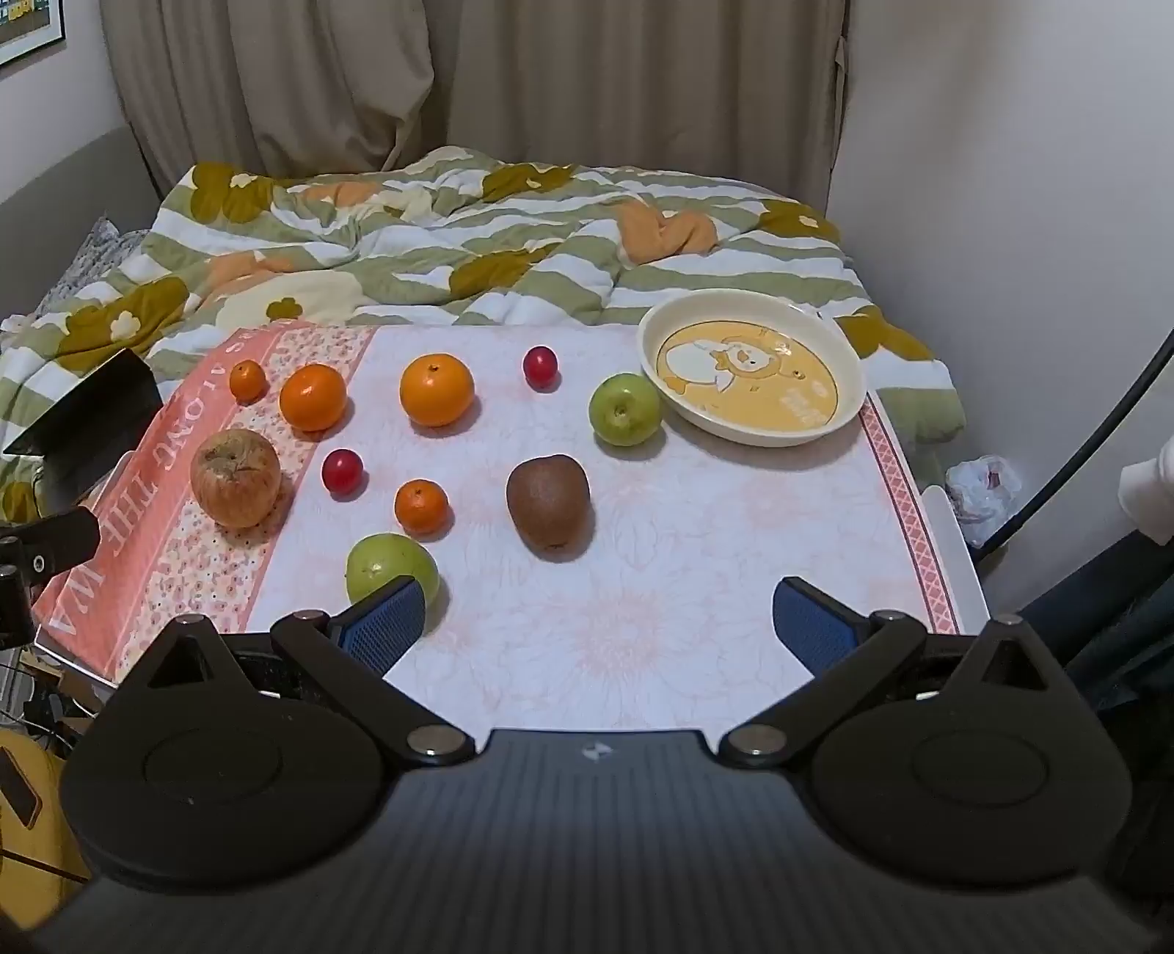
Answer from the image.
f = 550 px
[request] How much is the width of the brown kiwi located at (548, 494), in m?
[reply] About 0.052 m across.
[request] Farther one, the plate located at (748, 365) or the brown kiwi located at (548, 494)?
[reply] The plate lies farther out.
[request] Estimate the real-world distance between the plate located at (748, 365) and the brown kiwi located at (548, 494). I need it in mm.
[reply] Somewhere around 240 mm.
